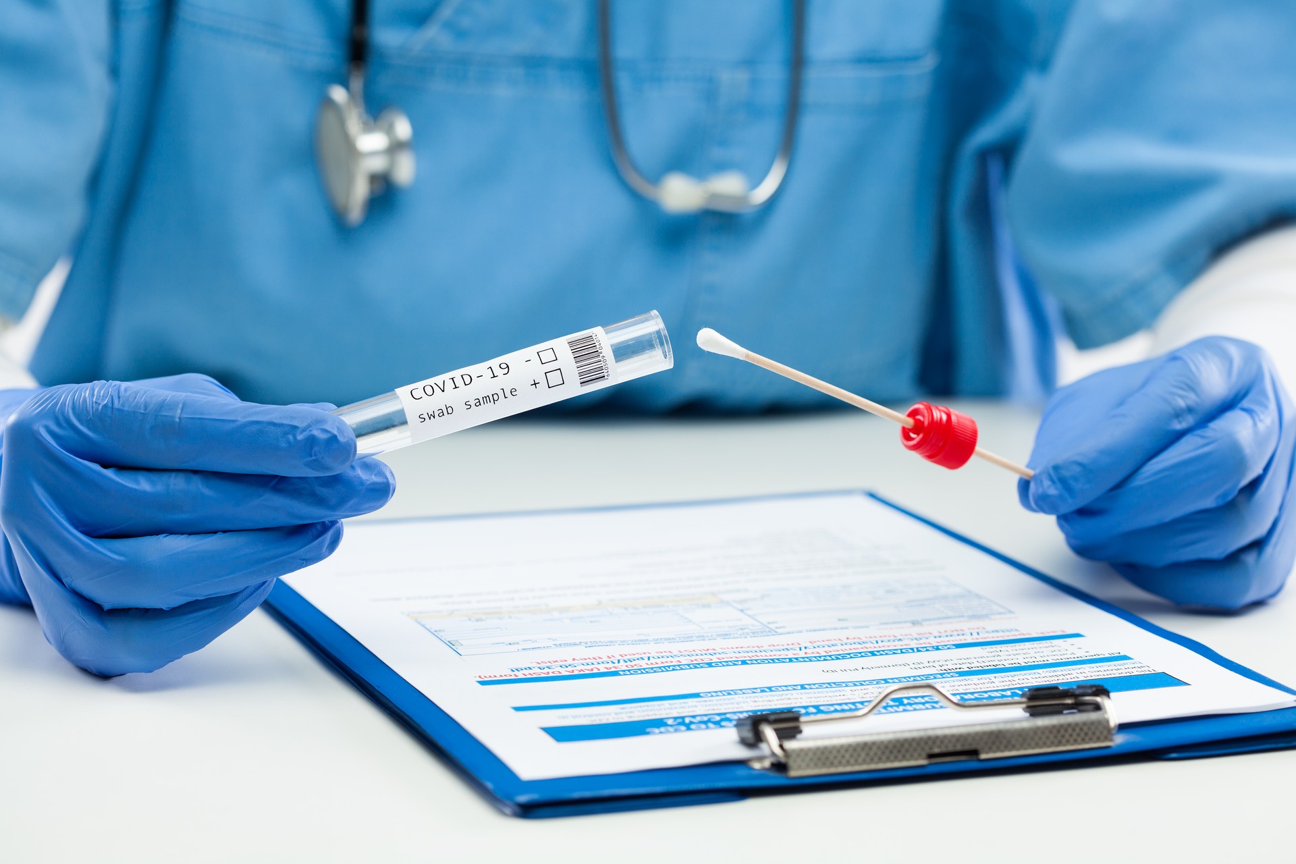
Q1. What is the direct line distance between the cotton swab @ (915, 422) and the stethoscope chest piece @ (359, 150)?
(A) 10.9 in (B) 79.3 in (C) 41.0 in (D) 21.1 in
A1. A

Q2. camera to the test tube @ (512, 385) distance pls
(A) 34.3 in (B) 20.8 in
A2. B

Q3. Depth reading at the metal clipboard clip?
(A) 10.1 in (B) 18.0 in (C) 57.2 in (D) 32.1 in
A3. B

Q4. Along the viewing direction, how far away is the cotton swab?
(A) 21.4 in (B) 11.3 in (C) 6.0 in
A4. A

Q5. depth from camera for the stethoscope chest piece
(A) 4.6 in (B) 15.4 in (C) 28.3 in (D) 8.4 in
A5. C

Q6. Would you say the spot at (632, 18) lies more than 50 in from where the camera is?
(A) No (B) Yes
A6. A

